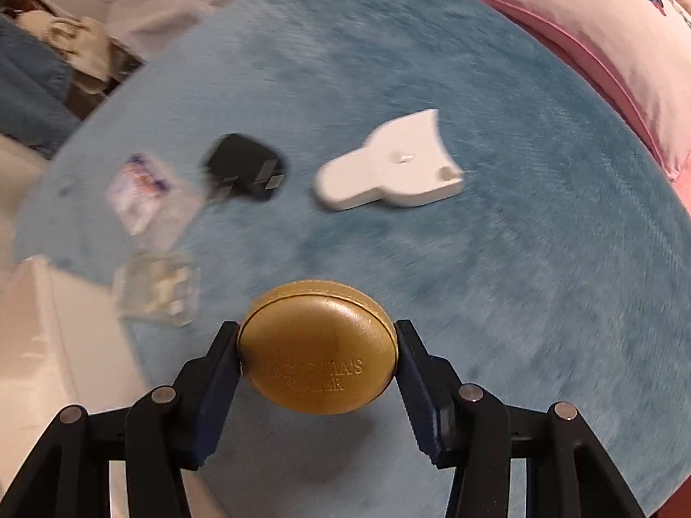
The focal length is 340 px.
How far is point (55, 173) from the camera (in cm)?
36.2
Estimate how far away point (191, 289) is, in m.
0.23
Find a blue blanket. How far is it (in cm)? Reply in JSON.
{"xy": [565, 278], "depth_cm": 15.5}
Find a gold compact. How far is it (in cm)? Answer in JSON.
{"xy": [317, 347], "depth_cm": 9.9}
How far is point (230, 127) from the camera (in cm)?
26.3
